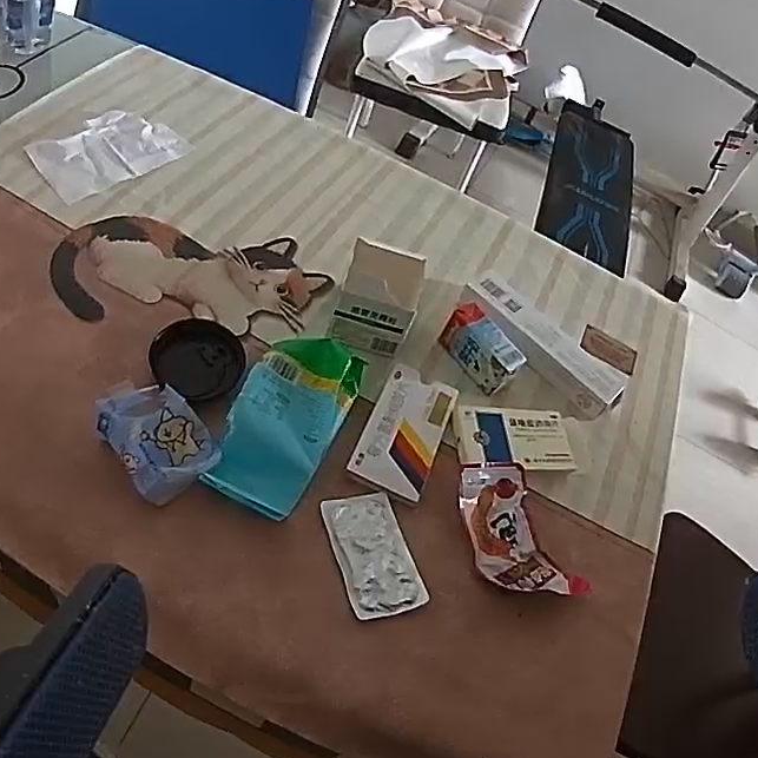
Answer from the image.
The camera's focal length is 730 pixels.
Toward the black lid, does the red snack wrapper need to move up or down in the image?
up

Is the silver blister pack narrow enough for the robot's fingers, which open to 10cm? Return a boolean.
True

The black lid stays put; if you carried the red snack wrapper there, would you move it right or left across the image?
left

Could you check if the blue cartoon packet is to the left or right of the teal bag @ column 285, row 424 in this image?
left

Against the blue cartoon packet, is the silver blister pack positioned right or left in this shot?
right

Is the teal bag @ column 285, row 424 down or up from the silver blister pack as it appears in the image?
up

